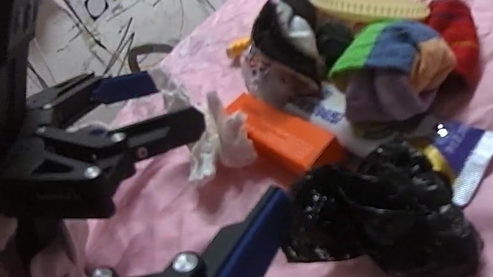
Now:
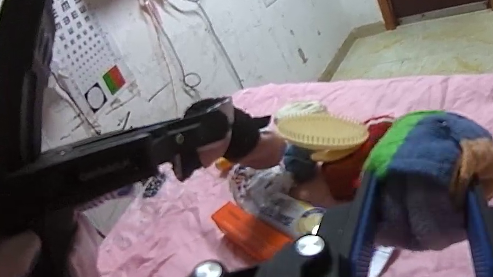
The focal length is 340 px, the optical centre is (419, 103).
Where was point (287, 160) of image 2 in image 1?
[320, 39]
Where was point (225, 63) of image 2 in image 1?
out of view
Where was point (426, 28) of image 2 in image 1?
out of view
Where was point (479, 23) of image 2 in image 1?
out of view
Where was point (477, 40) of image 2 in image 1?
out of view
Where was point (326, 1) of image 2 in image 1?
out of view
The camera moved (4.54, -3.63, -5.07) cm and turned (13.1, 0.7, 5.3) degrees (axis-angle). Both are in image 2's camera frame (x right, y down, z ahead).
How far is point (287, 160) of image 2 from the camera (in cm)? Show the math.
Match in image 1: (320, 39)
Lens distortion: too large to triangulate
Depth by eye ≈ 27.8 cm
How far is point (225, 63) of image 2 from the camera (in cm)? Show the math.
Match in image 1: out of view, so can't triangulate
Depth by eye ≈ 130.4 cm
